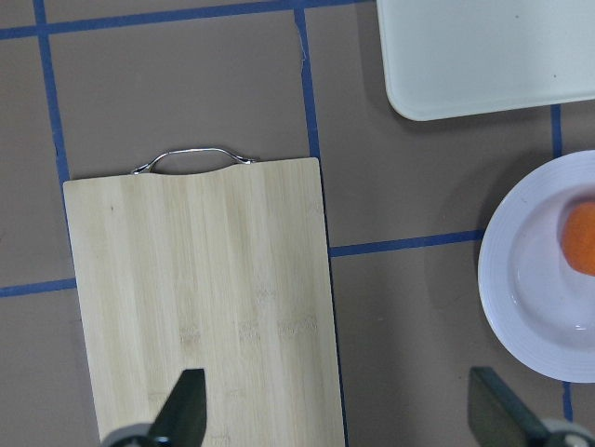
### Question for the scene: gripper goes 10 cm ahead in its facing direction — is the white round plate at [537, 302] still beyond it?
Yes

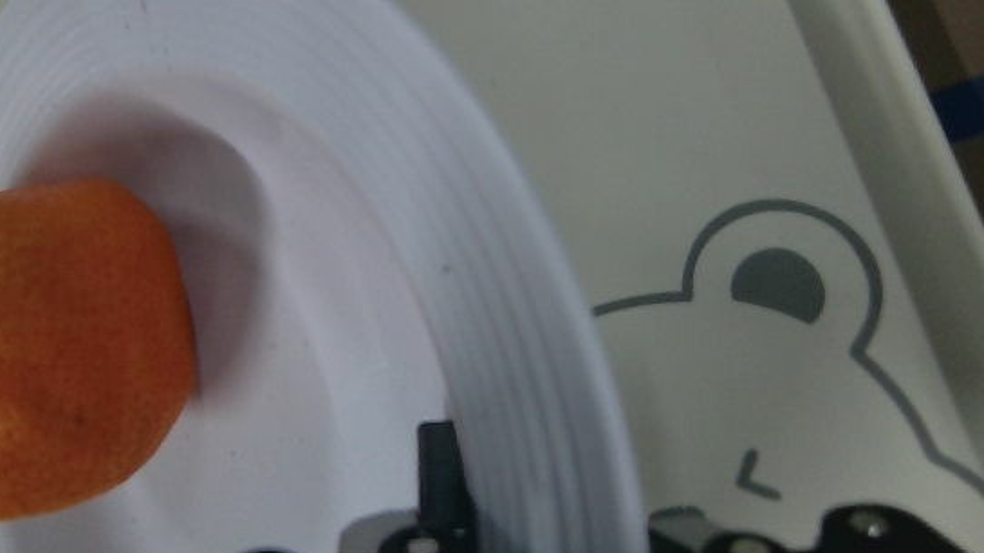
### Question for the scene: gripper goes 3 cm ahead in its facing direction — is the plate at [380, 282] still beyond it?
No

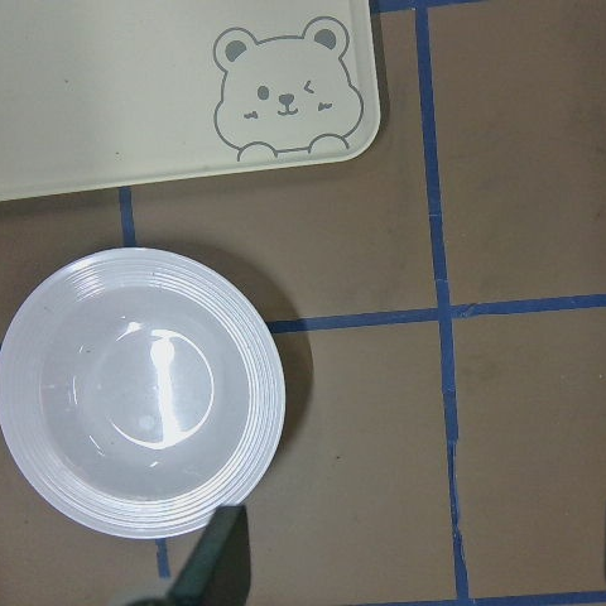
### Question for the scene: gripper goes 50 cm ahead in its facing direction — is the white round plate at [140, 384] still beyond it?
No

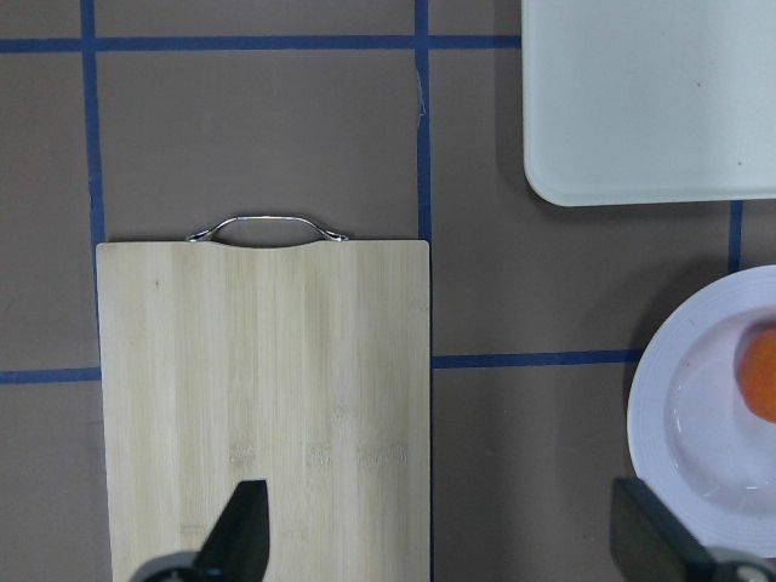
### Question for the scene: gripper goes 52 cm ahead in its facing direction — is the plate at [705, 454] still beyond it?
No

